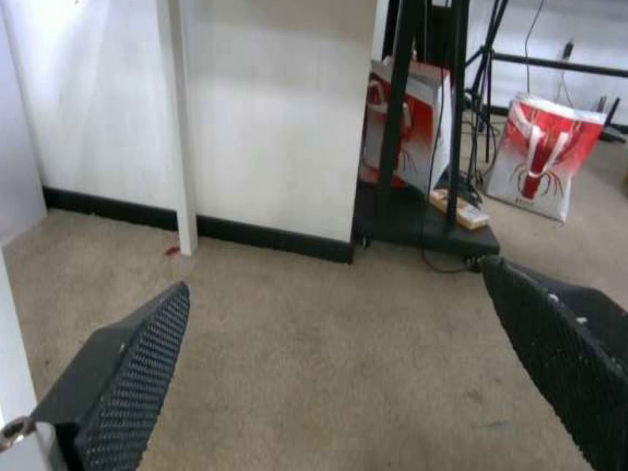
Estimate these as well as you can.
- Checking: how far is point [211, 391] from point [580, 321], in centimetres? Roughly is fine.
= 63
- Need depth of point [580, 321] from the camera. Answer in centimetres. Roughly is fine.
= 8
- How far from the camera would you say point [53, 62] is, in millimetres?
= 886
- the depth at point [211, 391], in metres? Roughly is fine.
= 0.63
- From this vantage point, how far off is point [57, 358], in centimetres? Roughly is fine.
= 64
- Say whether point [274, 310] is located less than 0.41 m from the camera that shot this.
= No
